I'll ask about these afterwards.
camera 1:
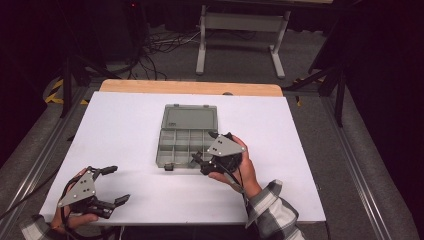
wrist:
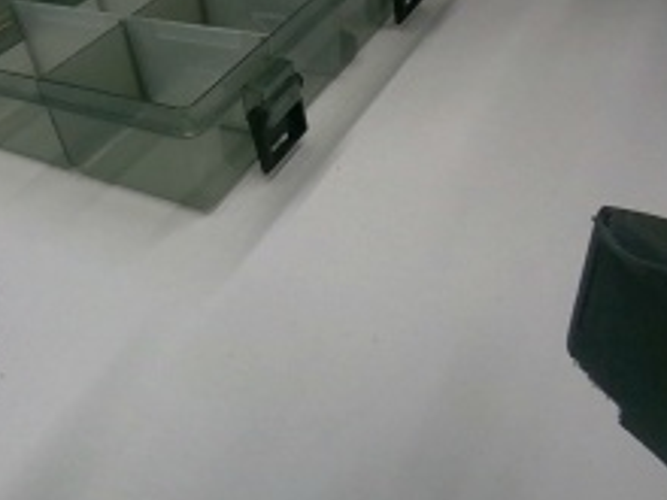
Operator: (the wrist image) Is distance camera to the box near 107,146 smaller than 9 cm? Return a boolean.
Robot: False
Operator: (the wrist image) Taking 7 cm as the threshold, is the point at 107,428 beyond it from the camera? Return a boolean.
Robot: True
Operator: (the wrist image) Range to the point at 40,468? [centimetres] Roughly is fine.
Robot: 15 cm.
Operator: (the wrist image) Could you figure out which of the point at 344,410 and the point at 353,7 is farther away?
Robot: The point at 353,7.
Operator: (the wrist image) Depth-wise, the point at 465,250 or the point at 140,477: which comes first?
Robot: The point at 140,477.
